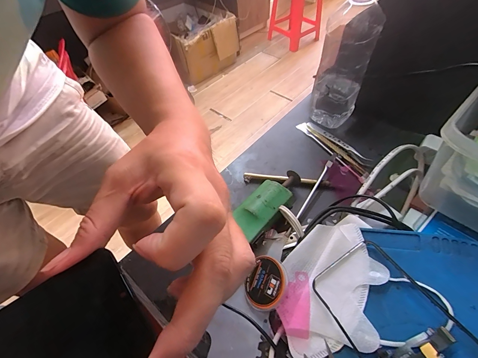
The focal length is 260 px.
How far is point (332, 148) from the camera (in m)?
0.371
